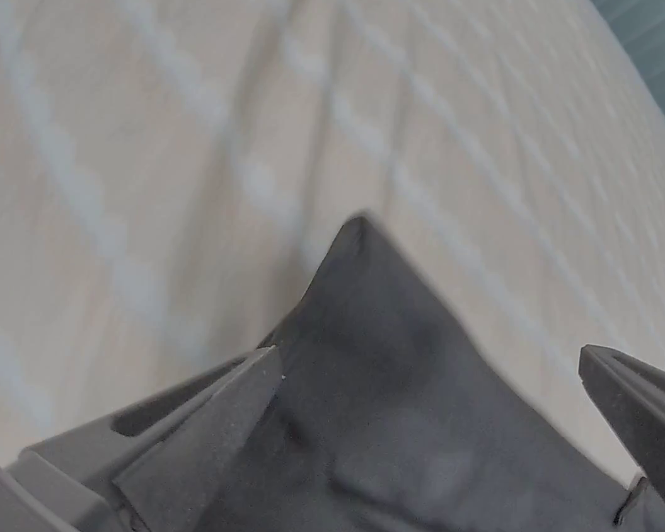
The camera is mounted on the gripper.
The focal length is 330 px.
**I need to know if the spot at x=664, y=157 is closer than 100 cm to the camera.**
yep

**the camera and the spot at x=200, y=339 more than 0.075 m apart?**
yep

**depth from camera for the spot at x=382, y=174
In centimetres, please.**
20.1 cm

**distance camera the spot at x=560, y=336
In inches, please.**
9.5 in

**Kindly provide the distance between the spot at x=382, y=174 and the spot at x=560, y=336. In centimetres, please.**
20.9 cm

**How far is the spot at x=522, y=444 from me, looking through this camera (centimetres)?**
19.8 cm

